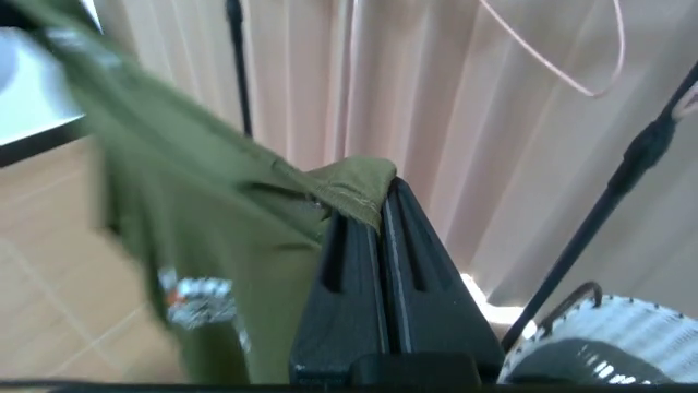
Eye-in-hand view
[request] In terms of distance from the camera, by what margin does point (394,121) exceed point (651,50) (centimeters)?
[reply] 32.0 centimeters
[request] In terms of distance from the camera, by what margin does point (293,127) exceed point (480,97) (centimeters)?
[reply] 29.3 centimeters
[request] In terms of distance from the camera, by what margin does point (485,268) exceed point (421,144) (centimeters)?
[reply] 15.1 centimeters
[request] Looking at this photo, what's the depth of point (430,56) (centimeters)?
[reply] 76.4 centimeters
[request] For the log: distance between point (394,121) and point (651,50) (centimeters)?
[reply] 50.8 centimeters
